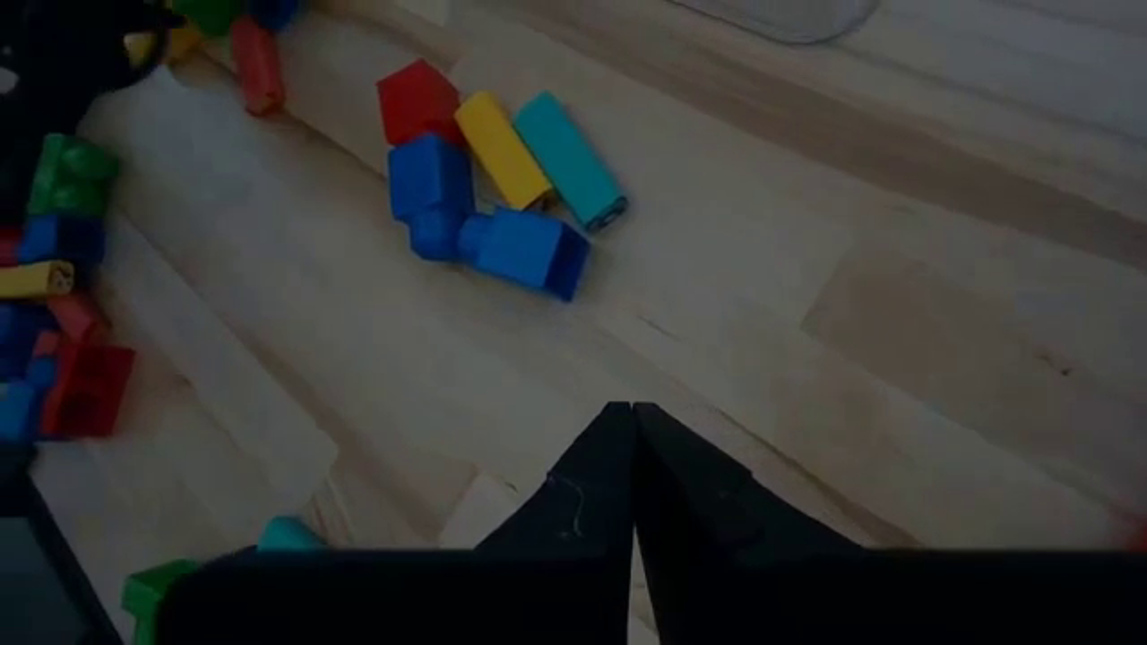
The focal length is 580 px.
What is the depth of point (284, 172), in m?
0.38
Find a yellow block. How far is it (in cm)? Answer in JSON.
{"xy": [504, 154], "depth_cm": 29.3}
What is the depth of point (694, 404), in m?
0.25
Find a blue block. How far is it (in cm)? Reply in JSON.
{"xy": [583, 180], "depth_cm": 27.5}
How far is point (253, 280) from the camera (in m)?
0.37
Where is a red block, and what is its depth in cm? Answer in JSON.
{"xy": [416, 90], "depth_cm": 30.3}
